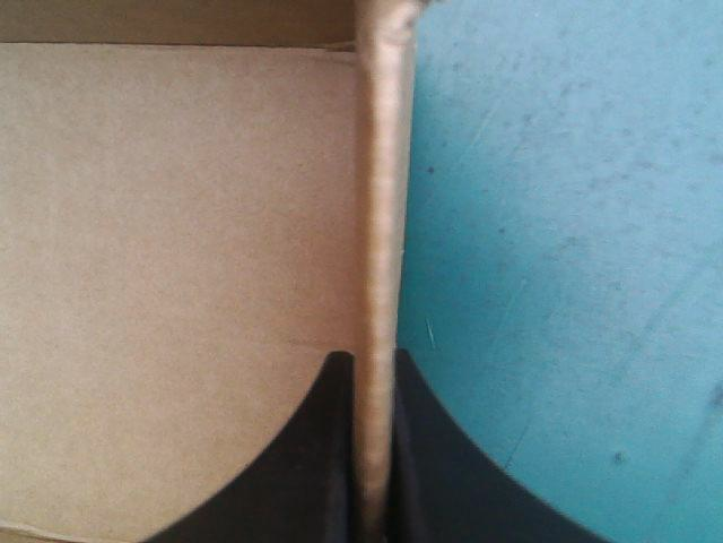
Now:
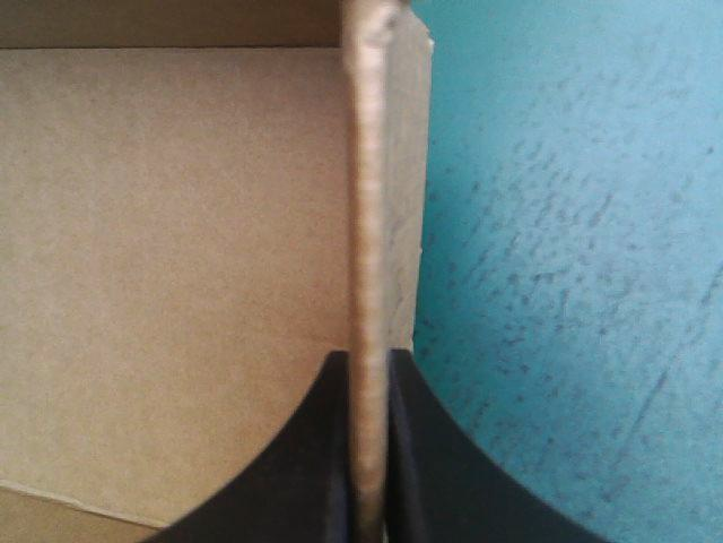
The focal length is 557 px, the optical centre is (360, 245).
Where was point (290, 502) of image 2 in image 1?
on the gripper
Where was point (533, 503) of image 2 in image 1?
on the gripper
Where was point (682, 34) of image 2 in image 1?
out of view
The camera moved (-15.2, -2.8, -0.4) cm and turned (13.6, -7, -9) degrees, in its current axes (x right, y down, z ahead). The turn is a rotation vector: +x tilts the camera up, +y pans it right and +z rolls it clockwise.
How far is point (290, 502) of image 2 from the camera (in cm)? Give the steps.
Same point in image 1: it moves with the camera, so can't triangulate
Estimated depth: about 6.7 cm
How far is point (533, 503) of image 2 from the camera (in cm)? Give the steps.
Same point in image 1: it moves with the camera, so can't triangulate
Estimated depth: about 6.8 cm
